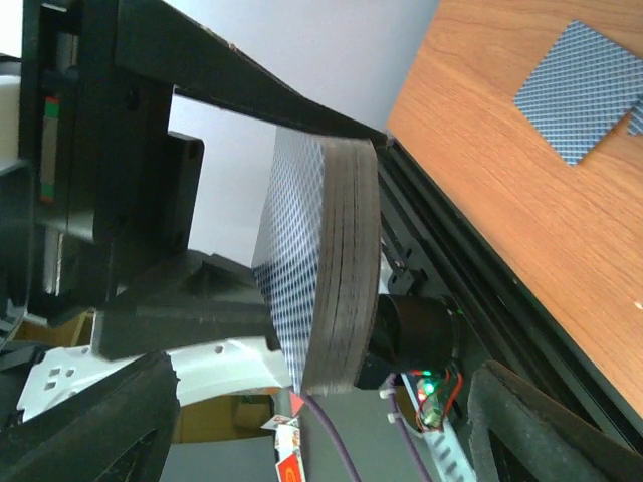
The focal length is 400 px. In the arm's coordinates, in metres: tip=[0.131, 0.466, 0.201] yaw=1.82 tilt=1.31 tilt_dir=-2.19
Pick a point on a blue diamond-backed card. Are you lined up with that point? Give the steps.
Blue diamond-backed card: pixel (586, 84)
Where the gripper would land if it went straight down: (326, 379)
Error right in the picture ≈ -0.024 m (measured in the arm's xy plane; from this camera angle, the point appears right of the landing spot)
Error up in the picture ≈ 0.178 m
Picture right, in the arm's axes = (cos(yaw), sin(yaw)) = (cos(1.82), sin(1.82)) = (-0.247, 0.969)
Picture up, in the arm's axes = (-sin(yaw), cos(yaw)) = (-0.969, -0.247)
Move = error right * picture right + error up * picture up = -0.024 * (-0.247, 0.969) + 0.178 * (-0.969, -0.247) = (-0.167, -0.067) m
Target = tip + move = (0.131, 0.466) + (-0.167, -0.067) = (-0.036, 0.399) m
Length of the move = sqrt((-0.167)^2 + (-0.067)^2) = 0.180 m
Lined up (within 0.02 m)? 0.180 >= 0.02, so no
